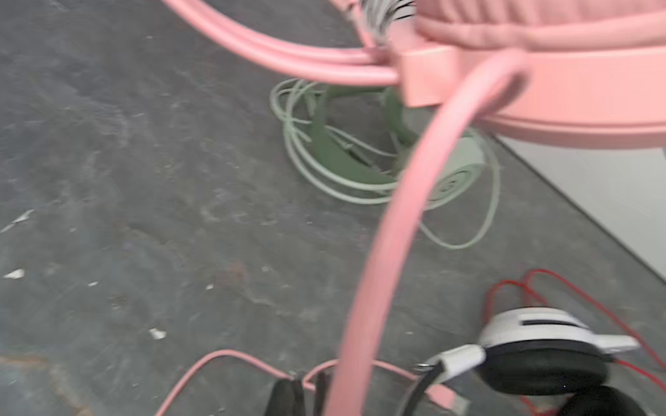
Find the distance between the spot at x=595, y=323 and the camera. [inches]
Approx. 21.4 inches

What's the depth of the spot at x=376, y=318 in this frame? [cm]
Approx. 7.2 centimeters

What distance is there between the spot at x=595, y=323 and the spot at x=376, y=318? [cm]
Approx. 56.5 centimeters

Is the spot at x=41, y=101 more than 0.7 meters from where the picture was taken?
No

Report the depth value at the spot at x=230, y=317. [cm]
Approx. 37.9 centimeters

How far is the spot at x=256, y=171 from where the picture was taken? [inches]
Approx. 18.2 inches

